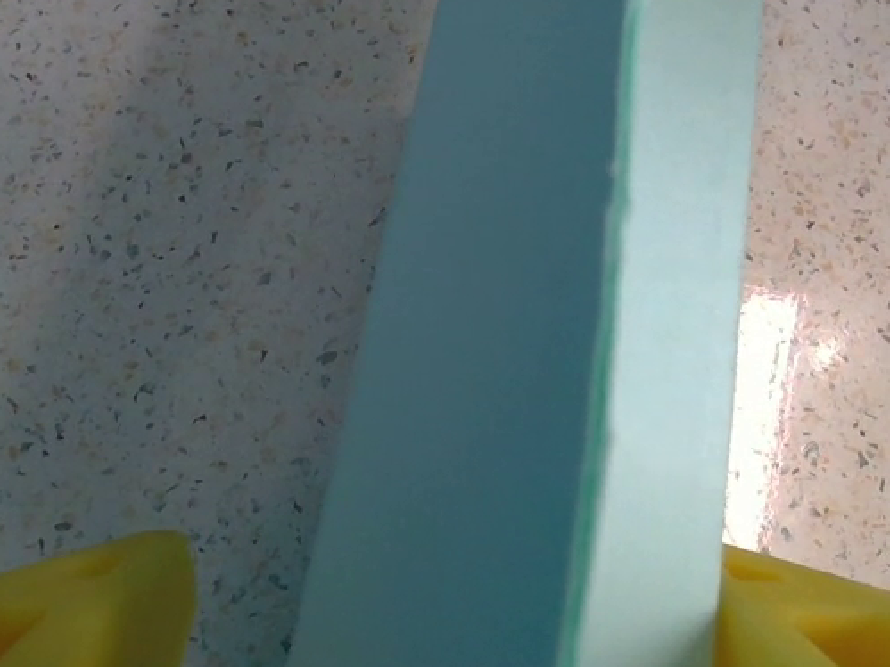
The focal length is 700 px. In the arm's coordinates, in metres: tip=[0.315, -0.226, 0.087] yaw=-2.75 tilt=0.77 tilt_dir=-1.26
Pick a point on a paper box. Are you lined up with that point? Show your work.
Paper box: pixel (534, 336)
Where the gripper would land if lowered straight down: (417, 569)
Offset right in the image ≈ 0.010 m
Offset up in the image ≈ 0.025 m
Image right, in the arm's axes = (cos(yaw), sin(yaw)) = (cos(-2.75), sin(-2.75)) = (-0.924, -0.382)
Image up, in the arm's axes = (-sin(yaw), cos(yaw)) = (0.382, -0.924)
Move = offset right × image right + offset up × image up = 0.010 × (-0.924, -0.382) + 0.025 × (0.382, -0.924) = (0.000, -0.027) m
Target = tip + move = (0.315, -0.226) + (0.000, -0.027) = (0.315, -0.253) m
Length of the move = √(0.000² + (-0.027)²) = 0.027 m
Lined up (within 0.02 m)? 0.027 ≥ 0.02, so no
